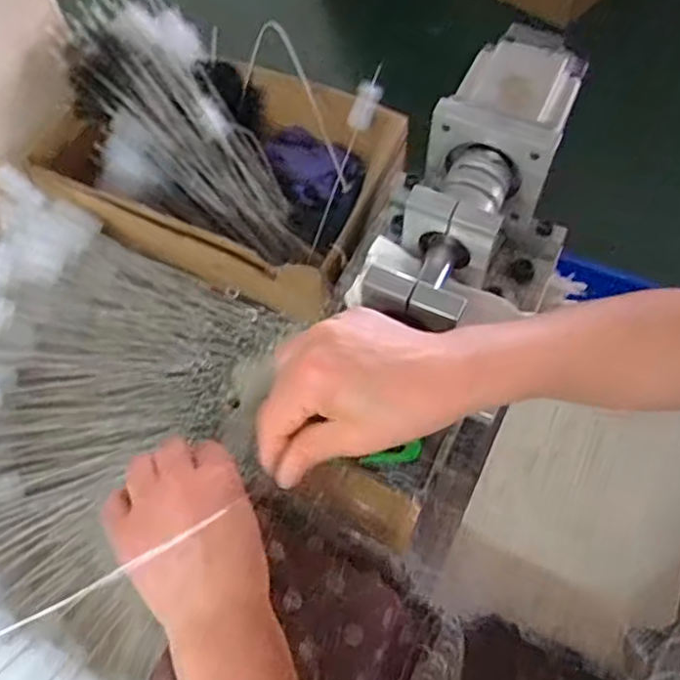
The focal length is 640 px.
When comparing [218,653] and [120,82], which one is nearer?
[218,653]

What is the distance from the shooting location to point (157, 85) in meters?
0.55

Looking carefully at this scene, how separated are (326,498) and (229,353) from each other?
0.541 feet

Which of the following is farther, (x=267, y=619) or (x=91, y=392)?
(x=91, y=392)

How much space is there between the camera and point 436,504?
0.49 m

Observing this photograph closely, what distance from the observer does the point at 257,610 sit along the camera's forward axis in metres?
0.34

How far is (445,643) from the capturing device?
428 mm

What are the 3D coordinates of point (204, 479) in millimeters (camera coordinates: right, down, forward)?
(-77, 79, 370)

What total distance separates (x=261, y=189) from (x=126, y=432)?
0.776 feet

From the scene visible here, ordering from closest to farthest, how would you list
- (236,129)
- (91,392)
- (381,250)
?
(381,250), (91,392), (236,129)

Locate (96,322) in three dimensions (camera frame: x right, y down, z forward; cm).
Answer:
(-19.5, -1.4, 51.9)

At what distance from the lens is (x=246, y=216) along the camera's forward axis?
1.837 ft

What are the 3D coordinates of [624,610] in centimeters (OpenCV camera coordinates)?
(20.1, 19.0, 45.5)

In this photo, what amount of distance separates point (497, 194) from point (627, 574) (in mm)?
289

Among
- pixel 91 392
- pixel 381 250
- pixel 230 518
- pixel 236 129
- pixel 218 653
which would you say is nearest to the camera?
pixel 218 653

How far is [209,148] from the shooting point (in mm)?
557

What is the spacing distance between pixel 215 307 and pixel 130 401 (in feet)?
0.34

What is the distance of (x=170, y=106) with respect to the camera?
0.55 m

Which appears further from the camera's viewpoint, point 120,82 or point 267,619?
point 120,82

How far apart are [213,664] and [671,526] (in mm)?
354

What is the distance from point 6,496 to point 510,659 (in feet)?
1.15

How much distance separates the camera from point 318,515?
0.42 meters

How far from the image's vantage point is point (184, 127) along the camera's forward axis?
1.813ft
